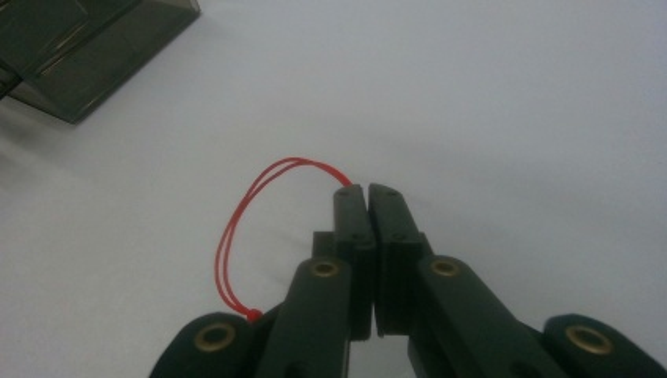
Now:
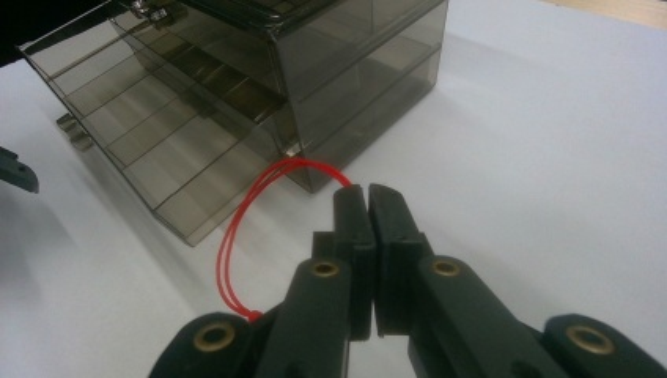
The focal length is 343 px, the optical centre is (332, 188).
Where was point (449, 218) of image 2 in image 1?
[198, 115]
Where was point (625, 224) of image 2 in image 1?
[339, 85]
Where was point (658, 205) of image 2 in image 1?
[366, 65]
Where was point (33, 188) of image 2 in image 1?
out of view
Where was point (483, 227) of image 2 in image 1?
[226, 115]
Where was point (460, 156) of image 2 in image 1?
[216, 65]
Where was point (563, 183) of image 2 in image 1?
[298, 66]
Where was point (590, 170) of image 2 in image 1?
[322, 52]
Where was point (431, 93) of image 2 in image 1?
[199, 19]
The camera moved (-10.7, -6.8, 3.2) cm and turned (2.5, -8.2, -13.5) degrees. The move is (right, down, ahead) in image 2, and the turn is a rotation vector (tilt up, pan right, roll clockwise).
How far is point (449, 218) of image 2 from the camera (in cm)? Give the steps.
In image 1: (198, 115)
Lens distortion: small
Without the rotation = (198, 115) rotated by (-2.5, 8.2, 13.5) degrees = (270, 111)
Disparity in x = 270 - 449 = -179 px
Pixels from centre = 270 - 332 = -62 px
Depth = (focal length * move right - pixels from centre * move ahead) / disparity = (343 * (-10.7) - (-62) * 3.2) / (-179) = (-3670.1 - (-198.4)) / (-179) = -3471.7 / (-179) = 19.4 cm
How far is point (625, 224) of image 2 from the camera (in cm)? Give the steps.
In image 1: (339, 85)
Lens distortion: small
Without the rotation = (339, 85) rotated by (-2.5, 8.2, 13.5) degrees = (410, 110)
Disparity in x = 410 - 625 = -215 px
Pixels from centre = 410 - 332 = 78 px
Depth = (focal length * move right - pixels from centre * move ahead) / disparity = (343 * (-10.7) - 78 * 3.2) / (-215) = (-3670.1 - 249.6) / (-215) = -3919.7 / (-215) = 18.2 cm
